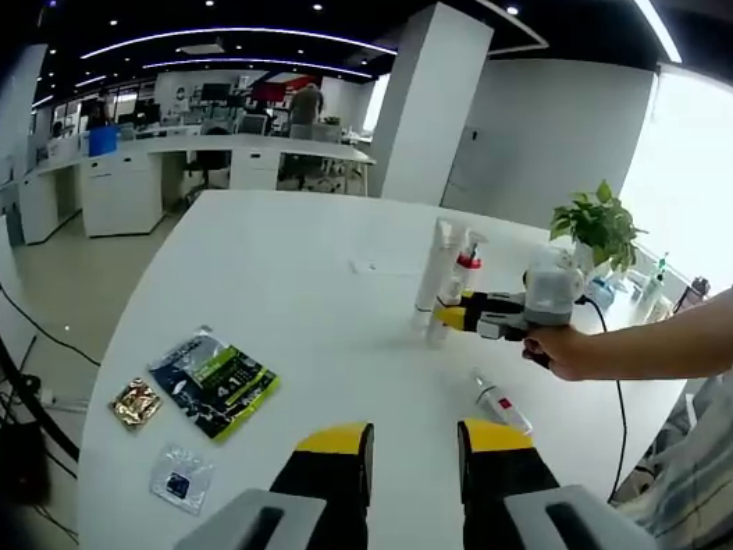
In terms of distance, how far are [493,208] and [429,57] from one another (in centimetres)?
184.9

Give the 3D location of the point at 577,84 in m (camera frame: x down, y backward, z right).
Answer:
(-1.988, -1.907, 2.001)

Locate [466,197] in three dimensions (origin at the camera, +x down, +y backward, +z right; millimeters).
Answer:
(-1011, -3517, 1254)

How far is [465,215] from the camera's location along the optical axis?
1.253 metres

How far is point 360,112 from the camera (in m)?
5.829

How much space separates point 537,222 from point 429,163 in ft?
4.147

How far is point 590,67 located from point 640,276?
2.310 m

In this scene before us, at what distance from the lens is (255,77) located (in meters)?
4.974

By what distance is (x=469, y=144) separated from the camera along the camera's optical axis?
3.419 m

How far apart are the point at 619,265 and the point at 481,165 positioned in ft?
9.282

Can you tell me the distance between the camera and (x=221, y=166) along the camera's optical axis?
2.822 metres

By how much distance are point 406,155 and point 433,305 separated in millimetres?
2572

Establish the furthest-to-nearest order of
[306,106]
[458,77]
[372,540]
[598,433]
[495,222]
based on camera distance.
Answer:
[306,106] > [458,77] > [495,222] > [598,433] > [372,540]

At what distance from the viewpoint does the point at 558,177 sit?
2.304m

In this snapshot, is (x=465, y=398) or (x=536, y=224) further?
(x=536, y=224)

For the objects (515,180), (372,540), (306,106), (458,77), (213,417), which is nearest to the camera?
(372,540)

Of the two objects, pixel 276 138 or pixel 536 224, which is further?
pixel 276 138

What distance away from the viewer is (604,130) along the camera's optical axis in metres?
1.764

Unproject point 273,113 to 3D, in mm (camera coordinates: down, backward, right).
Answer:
(-2637, -4168, -1622)

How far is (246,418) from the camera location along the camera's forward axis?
274 millimetres

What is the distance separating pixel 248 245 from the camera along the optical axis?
0.619m

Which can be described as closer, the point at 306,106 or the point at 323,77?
the point at 306,106

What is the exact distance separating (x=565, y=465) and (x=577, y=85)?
3271mm
